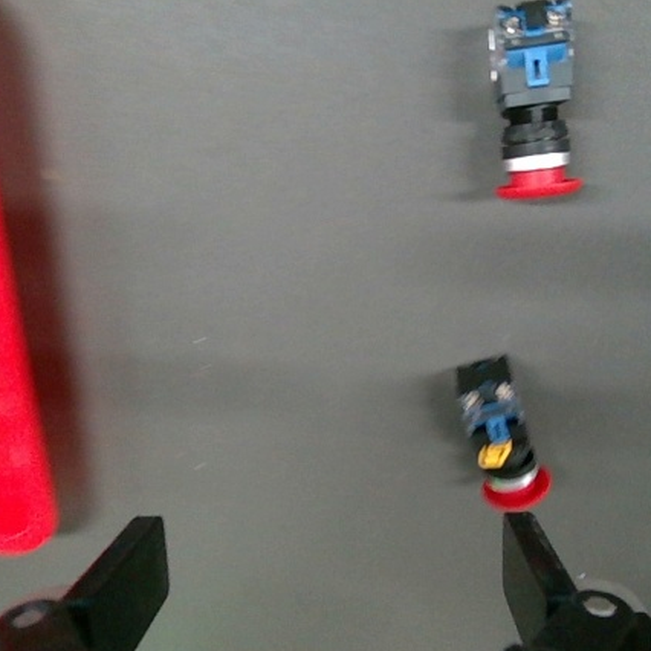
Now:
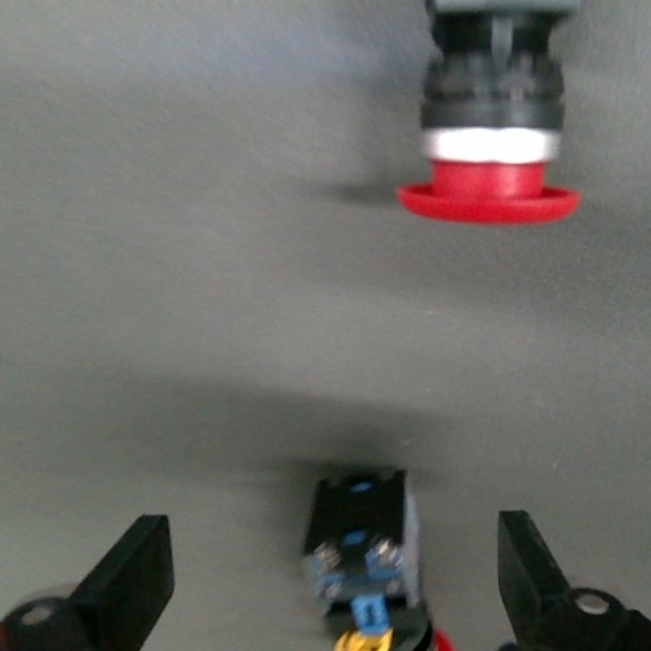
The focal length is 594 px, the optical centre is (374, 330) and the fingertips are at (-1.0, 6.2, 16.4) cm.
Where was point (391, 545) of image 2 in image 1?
[507, 384]
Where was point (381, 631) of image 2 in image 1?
[505, 441]
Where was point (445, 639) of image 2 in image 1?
[541, 465]
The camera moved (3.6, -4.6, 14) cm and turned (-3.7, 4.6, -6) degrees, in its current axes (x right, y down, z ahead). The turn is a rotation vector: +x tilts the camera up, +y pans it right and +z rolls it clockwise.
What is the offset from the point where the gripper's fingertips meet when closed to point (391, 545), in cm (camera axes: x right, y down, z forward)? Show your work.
Same point in image 1: (507, 384)
Lens distortion: small
Without the rotation = (507, 384) rotated by (3.7, -4.6, 6) degrees = (453, 356)
Disparity in y = 356 - 545 = -189 px
Pixels from centre = 356 - 330 = 26 px
Depth = (focal length * move down - pixels from centre * move ahead) / disparity = (594 * (-4.6) - 26 * 14) / (-189) = (-2732.4 - 364) / (-189) = -3096.4 / (-189) = 16.4 cm
Right of the camera = (x - centre x) * depth / focal length = (391 - 374) * 16.4 / 594 = 0.5 cm
Down from the camera = (y - centre y) * depth / focal length = (545 - 330) * 16.4 / 594 = 5.9 cm
Offset = (right, down, depth) - fingertips = (0.5, 5.9, 16.4) - (-1.0, 6.2, 16.4) = (1.5, -0.3, 0.0) cm
If I closed now, would that point be between the fingertips? yes
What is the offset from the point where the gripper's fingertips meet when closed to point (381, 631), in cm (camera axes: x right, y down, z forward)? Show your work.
Same point in image 1: (505, 441)
Lens distortion: small
Without the rotation = (505, 441) rotated by (3.7, -4.6, 6) degrees = (445, 411)
Disparity in y = 411 - 631 = -220 px
Pixels from centre = 411 - 330 = 81 px
Depth = (focal length * move down - pixels from centre * move ahead) / disparity = (594 * (-4.6) - 81 * 14) / (-220) = (-2732.4 - 1134) / (-220) = -3866.4 / (-220) = 17.6 cm
Right of the camera = (x - centre x) * depth / focal length = (381 - 374) * 17.6 / 594 = 0.2 cm
Down from the camera = (y - centre y) * depth / focal length = (631 - 330) * 17.6 / 594 = 8.9 cm
Offset = (right, down, depth) - fingertips = (0.2, 8.9, 17.6) - (-1.0, 6.2, 16.4) = (1.2, 2.7, 1.2) cm
If I closed now, would that point be between the fingertips? no
